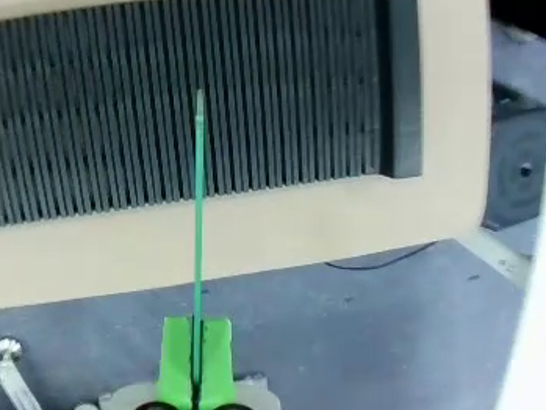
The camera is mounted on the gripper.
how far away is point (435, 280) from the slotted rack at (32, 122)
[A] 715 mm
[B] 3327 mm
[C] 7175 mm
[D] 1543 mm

[D]

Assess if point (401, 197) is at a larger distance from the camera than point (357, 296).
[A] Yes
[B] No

[B]

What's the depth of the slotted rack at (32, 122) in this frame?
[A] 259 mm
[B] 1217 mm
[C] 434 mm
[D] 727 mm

[C]

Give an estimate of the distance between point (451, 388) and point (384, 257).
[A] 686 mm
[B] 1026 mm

[A]

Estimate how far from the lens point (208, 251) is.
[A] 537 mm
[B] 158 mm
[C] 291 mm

[A]

